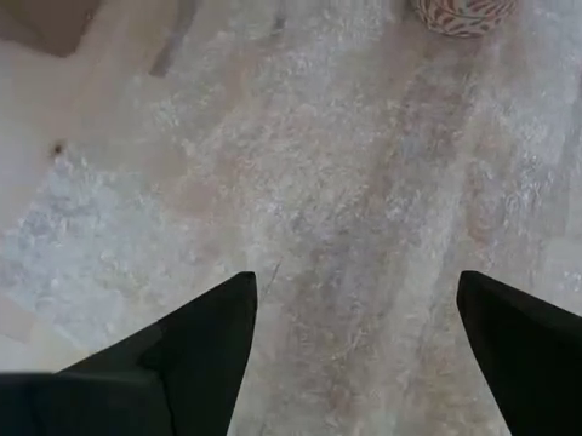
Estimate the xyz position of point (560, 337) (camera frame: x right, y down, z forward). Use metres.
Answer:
(0.047, 0.021, 0.064)

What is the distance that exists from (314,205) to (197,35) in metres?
0.13

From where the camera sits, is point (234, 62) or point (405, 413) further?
point (234, 62)

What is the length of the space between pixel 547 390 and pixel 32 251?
23.8 cm

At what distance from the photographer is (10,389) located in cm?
3.6

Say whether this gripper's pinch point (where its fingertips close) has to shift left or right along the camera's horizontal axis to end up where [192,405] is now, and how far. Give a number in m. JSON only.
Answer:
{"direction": "left", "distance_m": 0.037}

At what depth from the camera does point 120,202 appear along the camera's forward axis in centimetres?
22.0

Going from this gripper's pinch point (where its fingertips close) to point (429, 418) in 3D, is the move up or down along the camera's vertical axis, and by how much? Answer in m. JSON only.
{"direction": "down", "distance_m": 0.075}

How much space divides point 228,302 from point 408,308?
0.13m

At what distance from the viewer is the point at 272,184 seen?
214 mm

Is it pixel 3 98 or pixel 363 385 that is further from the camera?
pixel 3 98

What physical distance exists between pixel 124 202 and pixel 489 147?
20.1cm

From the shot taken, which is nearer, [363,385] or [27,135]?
[363,385]

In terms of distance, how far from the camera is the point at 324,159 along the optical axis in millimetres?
215

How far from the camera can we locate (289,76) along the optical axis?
229mm

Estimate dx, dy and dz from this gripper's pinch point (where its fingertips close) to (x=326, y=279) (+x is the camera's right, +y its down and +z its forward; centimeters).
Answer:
(-0.1, 1.1, 9.2)

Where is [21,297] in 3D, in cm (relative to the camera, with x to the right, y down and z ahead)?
(-13.9, 4.1, 21.3)

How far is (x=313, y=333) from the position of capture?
0.19 metres

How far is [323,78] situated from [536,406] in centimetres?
19.7

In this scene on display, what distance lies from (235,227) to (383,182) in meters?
0.08

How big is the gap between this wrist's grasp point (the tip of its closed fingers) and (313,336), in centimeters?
9.5

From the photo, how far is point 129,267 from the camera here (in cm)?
21.2

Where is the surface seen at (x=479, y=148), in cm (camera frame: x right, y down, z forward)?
(10.3, -3.8, 20.7)

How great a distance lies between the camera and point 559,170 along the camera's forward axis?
0.20 meters

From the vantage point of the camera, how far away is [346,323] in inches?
7.61
